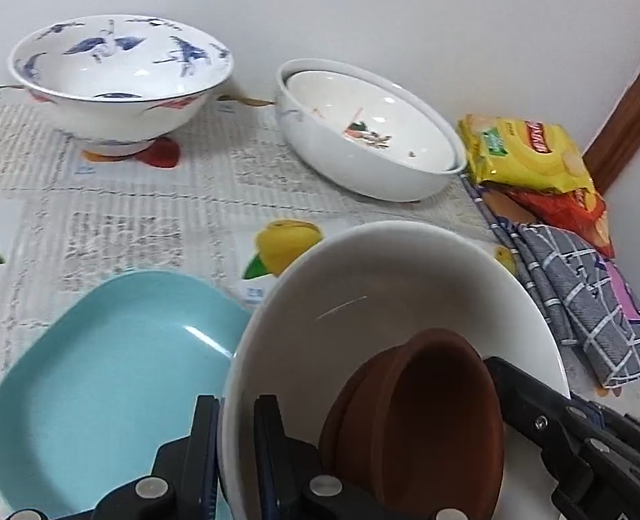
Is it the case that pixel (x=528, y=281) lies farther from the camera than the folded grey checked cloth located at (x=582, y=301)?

yes

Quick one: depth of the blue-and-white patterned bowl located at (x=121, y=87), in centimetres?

33.3 centimetres

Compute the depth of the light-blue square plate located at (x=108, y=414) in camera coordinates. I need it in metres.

0.167 metres

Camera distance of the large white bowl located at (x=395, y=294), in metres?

0.144 metres

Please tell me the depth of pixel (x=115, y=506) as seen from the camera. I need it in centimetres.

5.8 centimetres

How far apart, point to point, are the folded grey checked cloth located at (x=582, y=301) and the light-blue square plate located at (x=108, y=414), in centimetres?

40.6 centimetres

